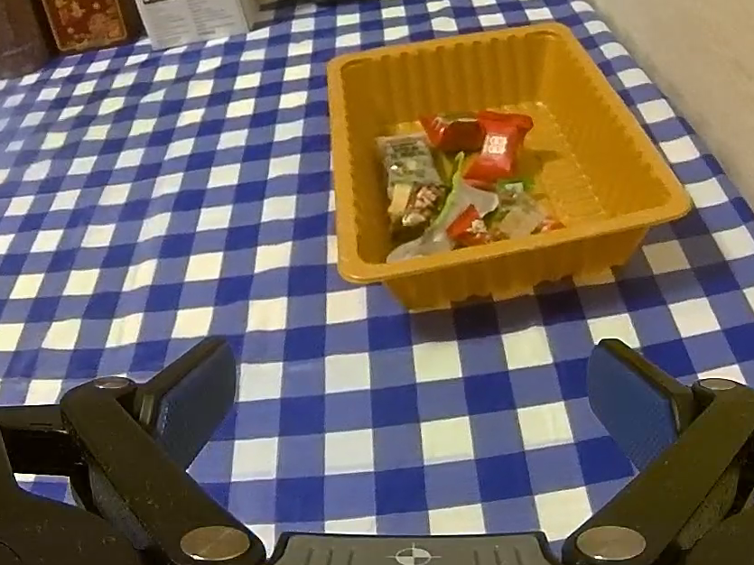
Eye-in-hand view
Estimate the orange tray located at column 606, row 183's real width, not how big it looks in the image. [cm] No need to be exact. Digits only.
22
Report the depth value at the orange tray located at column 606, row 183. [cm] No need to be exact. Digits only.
49
